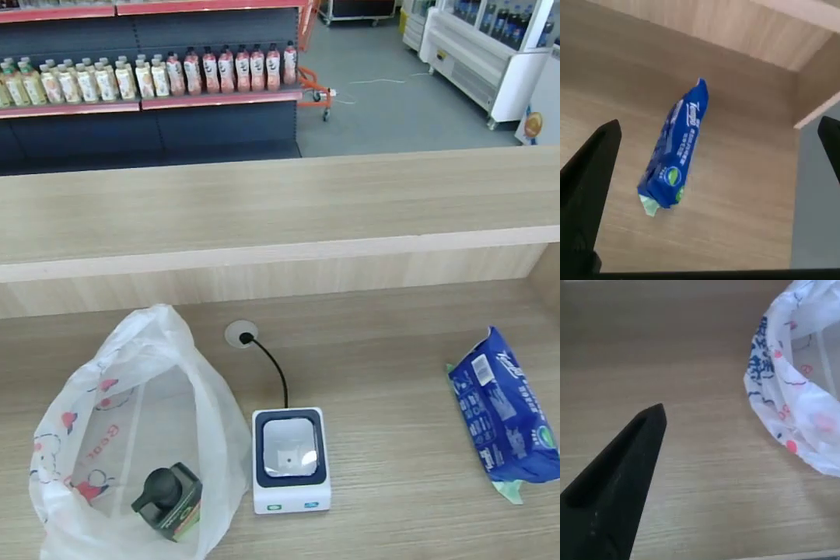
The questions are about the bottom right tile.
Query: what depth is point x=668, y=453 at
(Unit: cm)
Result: 38.5 cm
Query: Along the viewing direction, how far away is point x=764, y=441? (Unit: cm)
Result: 37.5 cm
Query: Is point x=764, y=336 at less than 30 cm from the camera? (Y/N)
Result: N
